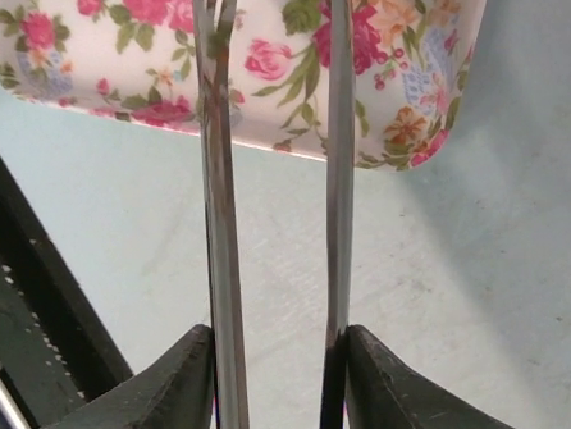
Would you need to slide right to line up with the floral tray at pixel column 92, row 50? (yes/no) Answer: No
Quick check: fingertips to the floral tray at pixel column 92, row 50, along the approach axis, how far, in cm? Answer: 15.7 cm
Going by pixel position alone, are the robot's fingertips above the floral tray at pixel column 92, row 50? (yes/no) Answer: No
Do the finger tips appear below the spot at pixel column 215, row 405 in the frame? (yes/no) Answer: No
